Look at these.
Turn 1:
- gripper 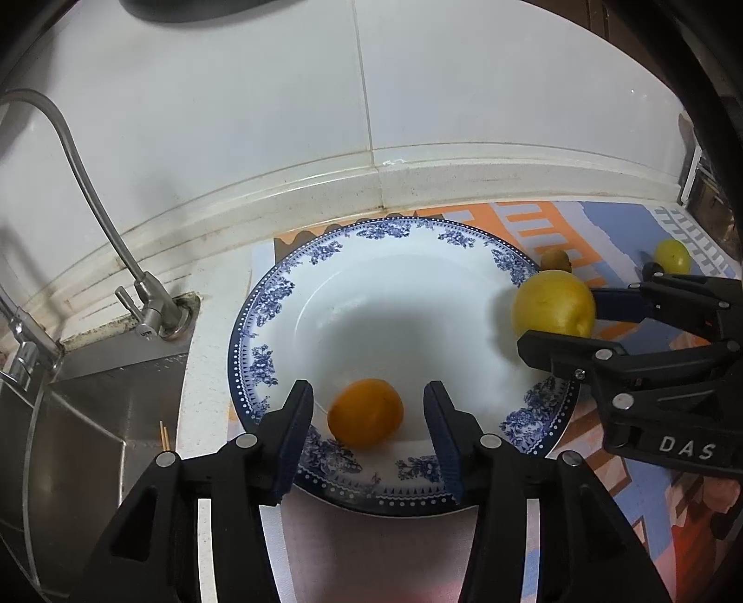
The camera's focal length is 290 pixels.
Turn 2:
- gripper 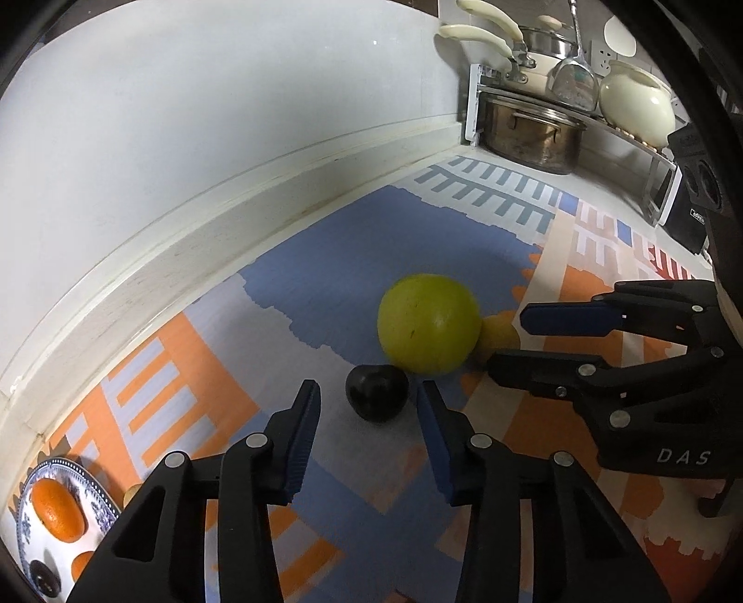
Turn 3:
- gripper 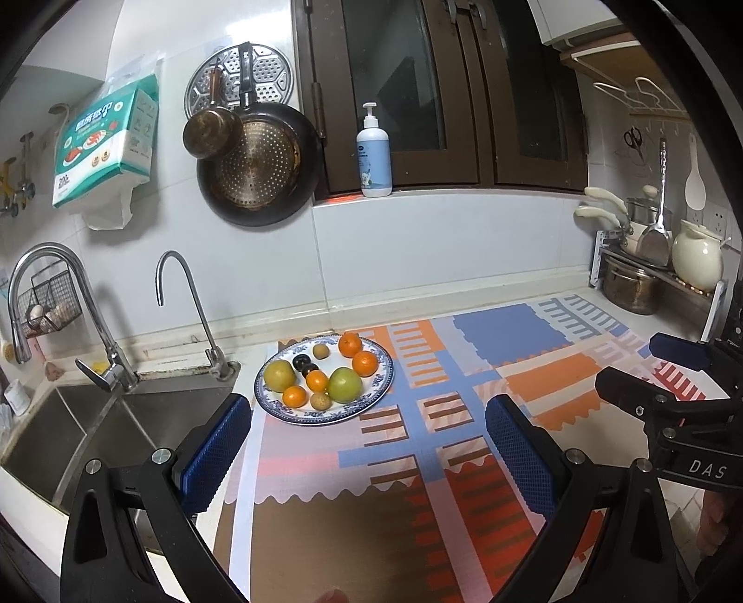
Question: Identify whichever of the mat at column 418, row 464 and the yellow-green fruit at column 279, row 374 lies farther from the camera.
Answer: The yellow-green fruit

